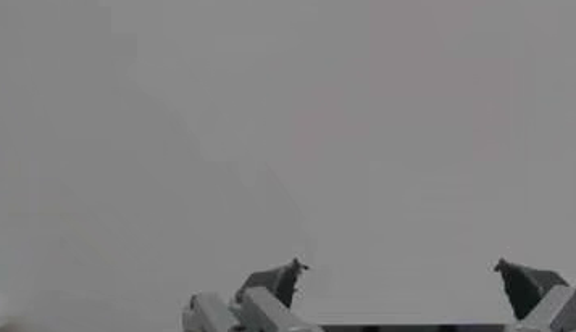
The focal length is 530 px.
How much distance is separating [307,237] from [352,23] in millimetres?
268

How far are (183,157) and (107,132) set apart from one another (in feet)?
0.311

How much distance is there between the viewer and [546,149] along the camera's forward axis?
0.618 meters

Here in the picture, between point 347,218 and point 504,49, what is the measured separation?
11.14 inches

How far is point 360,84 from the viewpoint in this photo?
0.637 metres

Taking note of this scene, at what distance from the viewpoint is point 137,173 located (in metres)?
0.681

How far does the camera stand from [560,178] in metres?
0.619

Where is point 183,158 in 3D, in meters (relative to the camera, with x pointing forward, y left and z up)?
(0.673, 0.124, 0.009)

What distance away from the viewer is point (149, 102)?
670mm

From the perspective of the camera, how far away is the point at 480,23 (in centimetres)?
61.2

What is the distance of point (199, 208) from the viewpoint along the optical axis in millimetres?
677

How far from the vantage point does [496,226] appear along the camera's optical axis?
2.086ft

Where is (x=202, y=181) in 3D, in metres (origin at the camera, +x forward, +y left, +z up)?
(0.673, 0.101, -0.018)

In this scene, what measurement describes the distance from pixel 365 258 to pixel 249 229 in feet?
0.486

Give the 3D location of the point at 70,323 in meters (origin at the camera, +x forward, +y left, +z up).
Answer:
(0.713, 0.266, -0.195)

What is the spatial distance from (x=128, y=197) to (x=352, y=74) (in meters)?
0.312

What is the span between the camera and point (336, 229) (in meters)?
0.660

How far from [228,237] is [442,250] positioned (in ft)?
0.876
